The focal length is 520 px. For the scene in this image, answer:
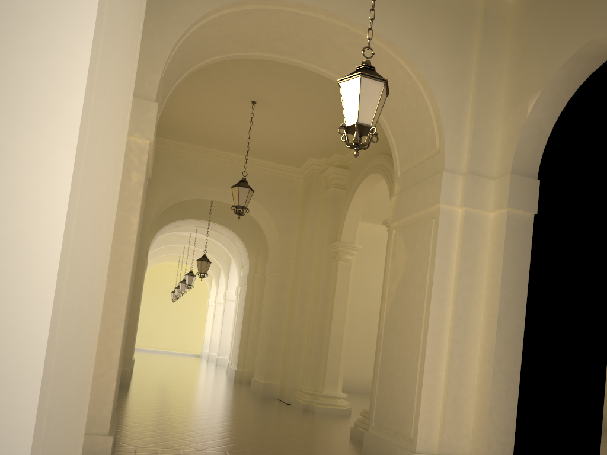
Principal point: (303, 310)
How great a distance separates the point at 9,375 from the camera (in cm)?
114

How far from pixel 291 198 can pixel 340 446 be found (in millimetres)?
8462

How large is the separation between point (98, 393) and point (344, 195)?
31.2 ft

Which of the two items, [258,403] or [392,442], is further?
[258,403]

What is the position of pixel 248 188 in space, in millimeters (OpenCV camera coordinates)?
(-1148, -2519, 10751)

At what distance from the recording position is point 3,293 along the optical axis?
1142 millimetres

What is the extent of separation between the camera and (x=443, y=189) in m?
6.62

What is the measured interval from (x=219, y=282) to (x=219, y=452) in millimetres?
25131

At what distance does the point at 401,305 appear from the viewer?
7.31m

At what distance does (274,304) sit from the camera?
14.7 metres

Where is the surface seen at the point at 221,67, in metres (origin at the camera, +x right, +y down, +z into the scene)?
(-1.55, -4.57, 9.79)

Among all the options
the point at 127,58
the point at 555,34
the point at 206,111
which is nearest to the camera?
the point at 127,58

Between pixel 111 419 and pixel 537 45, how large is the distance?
22.0 feet

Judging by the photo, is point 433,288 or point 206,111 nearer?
point 433,288

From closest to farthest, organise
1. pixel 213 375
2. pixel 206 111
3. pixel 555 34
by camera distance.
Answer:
pixel 555 34 → pixel 206 111 → pixel 213 375

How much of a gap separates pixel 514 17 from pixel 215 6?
392cm

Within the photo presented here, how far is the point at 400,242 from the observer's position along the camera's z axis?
7591 mm

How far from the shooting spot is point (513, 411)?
6.39 metres

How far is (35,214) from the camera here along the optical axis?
1.17 m

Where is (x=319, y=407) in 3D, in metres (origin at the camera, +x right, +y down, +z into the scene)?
(0.38, 2.35, 12.50)

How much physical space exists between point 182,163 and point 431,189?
9.10m

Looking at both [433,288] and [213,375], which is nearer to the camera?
[433,288]

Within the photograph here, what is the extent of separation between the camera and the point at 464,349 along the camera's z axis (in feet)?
21.5
